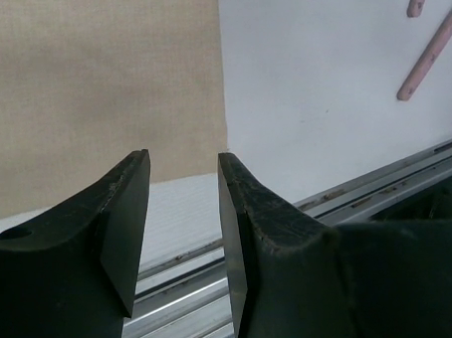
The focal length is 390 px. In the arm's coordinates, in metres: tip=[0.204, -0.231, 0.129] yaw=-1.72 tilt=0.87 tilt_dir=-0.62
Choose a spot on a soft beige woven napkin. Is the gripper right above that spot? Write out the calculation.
Soft beige woven napkin: at (48, 24)
Spot straight below the gripper: (100, 119)
Offset right in the image ≈ -0.029 m
Offset up in the image ≈ 0.060 m
Image right, in the arm's axes = (cos(yaw), sin(yaw)) = (cos(-1.72), sin(-1.72)) = (-0.149, -0.989)
Image up, in the arm's axes = (-sin(yaw), cos(yaw)) = (0.989, -0.149)
Move = offset right · image right + offset up · image up = -0.029 · (-0.149, -0.989) + 0.060 · (0.989, -0.149) = (0.064, 0.020) m
Target = tip + move = (0.204, -0.231) + (0.064, 0.020) = (0.268, -0.211) m
Length of the move = √(0.064² + 0.020²) = 0.067 m
Lined up (within 0.02 m)? 0.067 ≥ 0.02, so no
